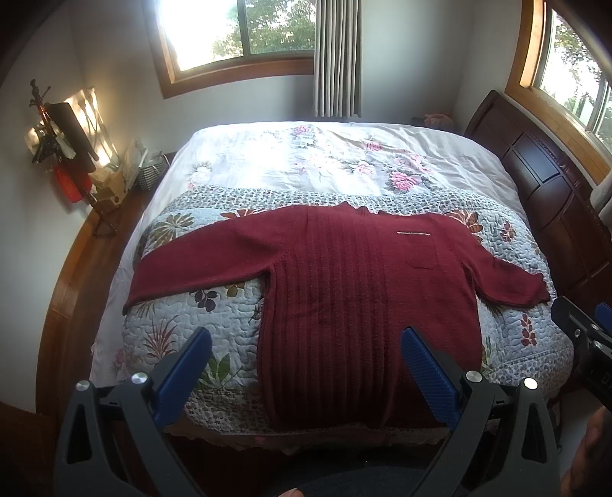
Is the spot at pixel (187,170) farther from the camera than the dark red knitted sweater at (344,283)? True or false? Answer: true
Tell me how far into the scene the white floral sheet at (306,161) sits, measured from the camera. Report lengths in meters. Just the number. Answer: 1.04
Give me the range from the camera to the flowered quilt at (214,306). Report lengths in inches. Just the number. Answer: 17
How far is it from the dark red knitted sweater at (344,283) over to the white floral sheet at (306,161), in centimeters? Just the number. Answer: 79
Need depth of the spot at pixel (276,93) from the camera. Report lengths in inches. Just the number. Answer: 62
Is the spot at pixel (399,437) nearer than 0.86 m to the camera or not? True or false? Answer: true
